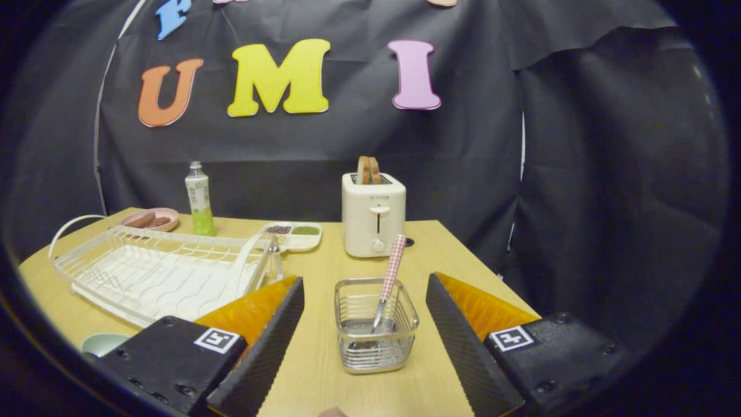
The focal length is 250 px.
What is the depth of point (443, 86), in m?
0.745
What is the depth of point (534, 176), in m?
0.724
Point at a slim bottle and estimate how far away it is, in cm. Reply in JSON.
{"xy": [197, 180], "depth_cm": 49.8}
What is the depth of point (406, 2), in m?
0.688
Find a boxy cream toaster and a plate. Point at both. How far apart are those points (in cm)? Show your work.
Boxy cream toaster: at (372, 200), depth ≈ 46.7 cm
Plate: at (163, 213), depth ≈ 62.6 cm
Offset across the image ≈ 71.1 cm
Depth offset = 62.6 - 46.7 = 15.9 cm
Straight-line distance = √(offset across the image² + depth offset²) = √(71.1² + 15.9²) = 72.9 cm
